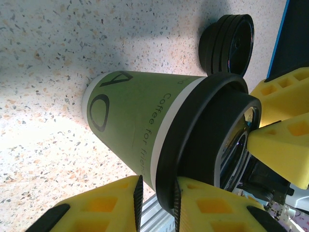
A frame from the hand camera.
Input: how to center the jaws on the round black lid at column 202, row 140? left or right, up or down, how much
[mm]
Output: right: 20; up: 26
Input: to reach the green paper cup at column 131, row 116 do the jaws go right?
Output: no
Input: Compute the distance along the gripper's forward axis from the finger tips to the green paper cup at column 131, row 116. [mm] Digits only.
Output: 24
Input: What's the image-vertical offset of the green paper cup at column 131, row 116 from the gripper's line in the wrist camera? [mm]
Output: up: 26
